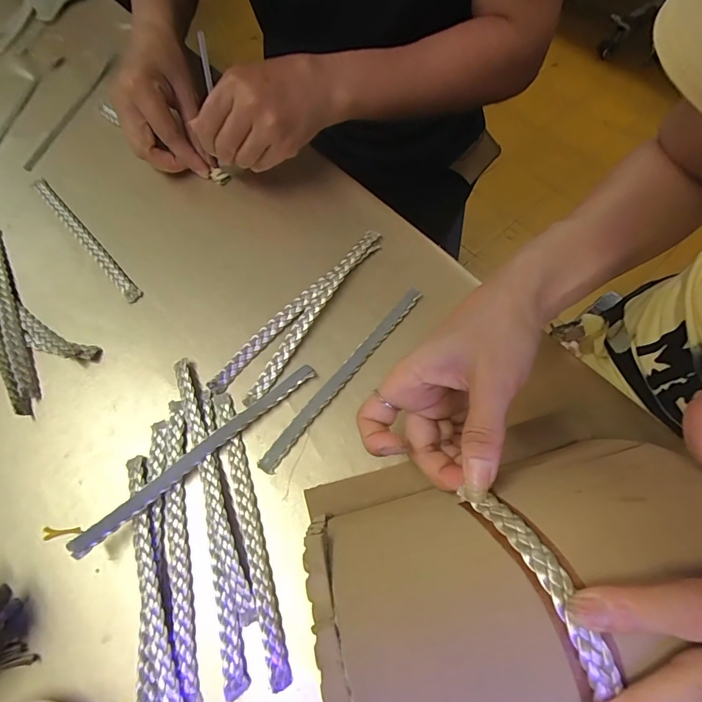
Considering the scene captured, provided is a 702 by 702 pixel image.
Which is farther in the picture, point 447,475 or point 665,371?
point 665,371

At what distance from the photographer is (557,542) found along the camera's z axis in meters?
0.179

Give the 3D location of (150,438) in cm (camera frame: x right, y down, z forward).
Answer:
(-15.0, 6.5, 30.7)

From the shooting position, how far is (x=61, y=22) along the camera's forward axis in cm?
53.9

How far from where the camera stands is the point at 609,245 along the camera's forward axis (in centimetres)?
26.6

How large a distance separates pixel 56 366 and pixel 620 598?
395 millimetres

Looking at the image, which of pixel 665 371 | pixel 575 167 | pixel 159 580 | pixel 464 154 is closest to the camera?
pixel 159 580

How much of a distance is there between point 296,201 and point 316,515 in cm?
28.7

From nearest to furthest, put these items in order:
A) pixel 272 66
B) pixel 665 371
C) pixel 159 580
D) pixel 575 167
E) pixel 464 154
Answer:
1. pixel 159 580
2. pixel 665 371
3. pixel 272 66
4. pixel 464 154
5. pixel 575 167

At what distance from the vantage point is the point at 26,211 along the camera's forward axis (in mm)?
401

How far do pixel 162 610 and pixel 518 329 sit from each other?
0.273 meters

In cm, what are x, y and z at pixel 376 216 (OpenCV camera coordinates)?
(2.4, -12.6, 38.5)

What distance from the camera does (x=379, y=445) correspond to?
0.230 metres

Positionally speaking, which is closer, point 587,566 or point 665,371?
point 587,566

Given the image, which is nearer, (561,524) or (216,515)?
(561,524)

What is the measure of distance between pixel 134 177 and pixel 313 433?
31.6 centimetres

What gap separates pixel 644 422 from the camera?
31.0 centimetres

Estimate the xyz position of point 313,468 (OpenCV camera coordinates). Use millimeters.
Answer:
(-27, 86, 297)

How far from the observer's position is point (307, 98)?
0.342 meters

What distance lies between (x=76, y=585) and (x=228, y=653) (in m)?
0.114

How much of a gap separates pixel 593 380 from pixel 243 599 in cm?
30.2

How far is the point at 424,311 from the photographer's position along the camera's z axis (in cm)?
34.9

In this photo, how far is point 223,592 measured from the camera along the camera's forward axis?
26.4 centimetres
